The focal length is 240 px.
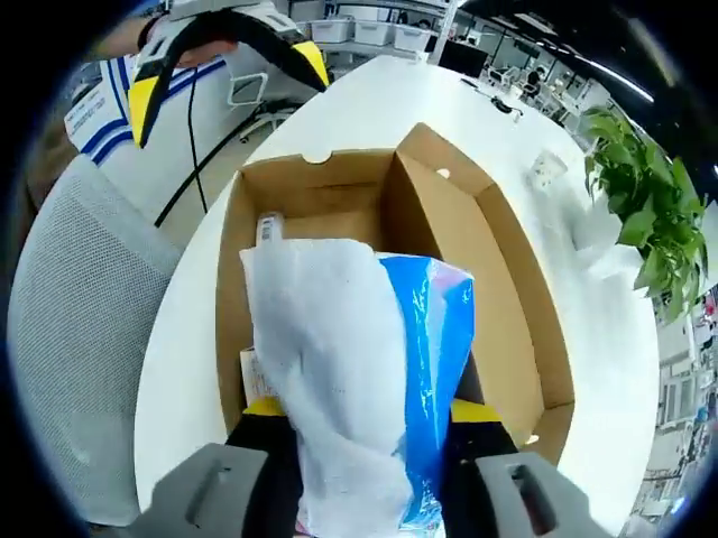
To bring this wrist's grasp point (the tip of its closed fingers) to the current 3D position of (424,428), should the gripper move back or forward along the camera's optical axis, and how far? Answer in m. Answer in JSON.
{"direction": "back", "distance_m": 0.059}

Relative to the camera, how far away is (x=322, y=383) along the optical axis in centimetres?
6.8

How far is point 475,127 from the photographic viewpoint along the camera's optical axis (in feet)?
1.467

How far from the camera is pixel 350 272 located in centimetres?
7.6

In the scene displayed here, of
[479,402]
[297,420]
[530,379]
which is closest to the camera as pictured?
[297,420]

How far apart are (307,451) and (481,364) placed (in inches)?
4.73

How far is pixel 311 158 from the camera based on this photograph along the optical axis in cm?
31.1

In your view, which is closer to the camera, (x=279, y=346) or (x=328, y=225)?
(x=279, y=346)

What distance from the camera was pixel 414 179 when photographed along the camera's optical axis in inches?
7.50

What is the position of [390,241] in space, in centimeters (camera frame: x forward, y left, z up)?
(25.2, -2.1, 5.1)

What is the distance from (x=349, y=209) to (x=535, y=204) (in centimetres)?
35.9

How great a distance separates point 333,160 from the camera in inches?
7.72

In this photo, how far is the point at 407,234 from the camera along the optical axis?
0.210m

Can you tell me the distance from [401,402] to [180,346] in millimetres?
243

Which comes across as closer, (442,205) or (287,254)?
(287,254)

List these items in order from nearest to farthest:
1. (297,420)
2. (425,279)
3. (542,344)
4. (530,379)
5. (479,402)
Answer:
(297,420) < (425,279) < (479,402) < (530,379) < (542,344)

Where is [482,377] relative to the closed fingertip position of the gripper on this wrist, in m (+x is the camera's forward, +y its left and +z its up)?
(0.006, -0.061, -0.002)

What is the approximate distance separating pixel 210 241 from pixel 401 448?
29.1 centimetres

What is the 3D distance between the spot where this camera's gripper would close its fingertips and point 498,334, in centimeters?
10.4

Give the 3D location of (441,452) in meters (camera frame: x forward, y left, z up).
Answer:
(0.068, -0.025, -0.059)

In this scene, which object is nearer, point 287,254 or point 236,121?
point 287,254

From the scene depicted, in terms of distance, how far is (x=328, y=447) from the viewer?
0.201 feet

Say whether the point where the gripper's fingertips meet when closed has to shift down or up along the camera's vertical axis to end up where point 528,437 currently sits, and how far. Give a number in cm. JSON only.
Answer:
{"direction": "down", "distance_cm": 7.8}

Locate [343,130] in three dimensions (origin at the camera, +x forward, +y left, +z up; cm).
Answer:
(35.4, 4.9, 28.4)

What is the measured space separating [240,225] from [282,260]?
138mm

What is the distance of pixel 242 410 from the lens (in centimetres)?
12.3

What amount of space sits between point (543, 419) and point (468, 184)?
11.42 inches
